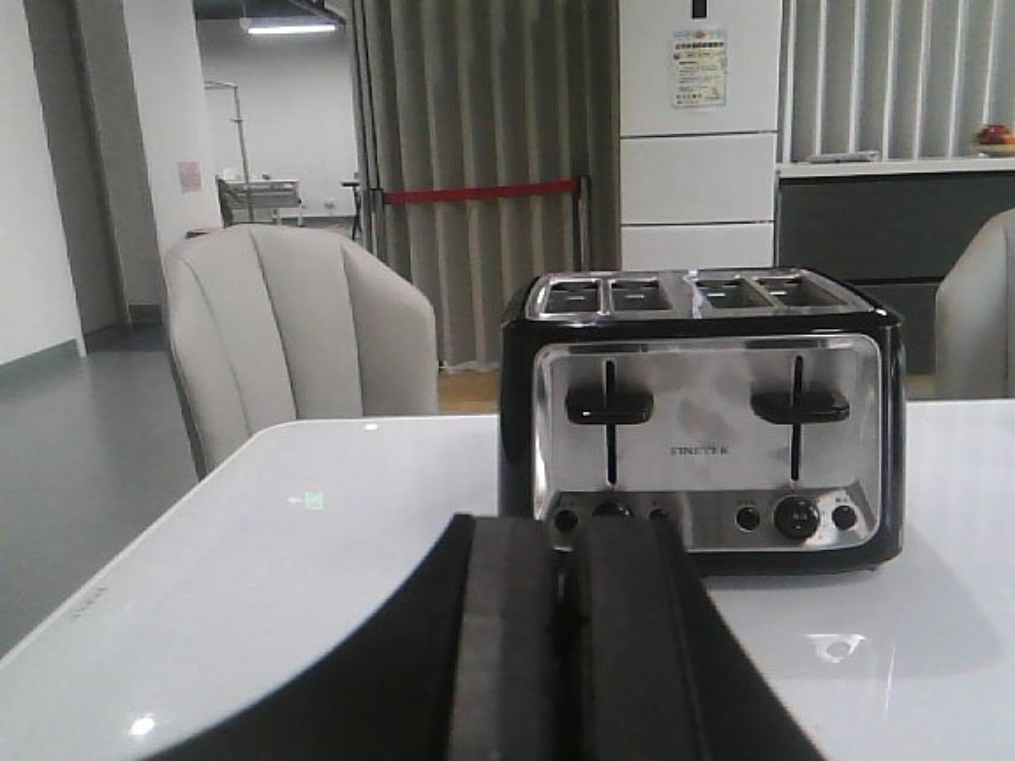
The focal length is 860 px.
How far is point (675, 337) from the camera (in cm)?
52.2
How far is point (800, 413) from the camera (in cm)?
51.3
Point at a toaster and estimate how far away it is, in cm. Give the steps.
Position in the image: (723, 404)
Edge pixels: (501, 421), (903, 421)
Size in the image = 903 - 501 = 402 px
Physical size: about 24.8 cm
Depth = focal length * physical size / size in the image = 860 * 24.8 / 402 = 53.1 cm
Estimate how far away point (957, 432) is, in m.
0.835
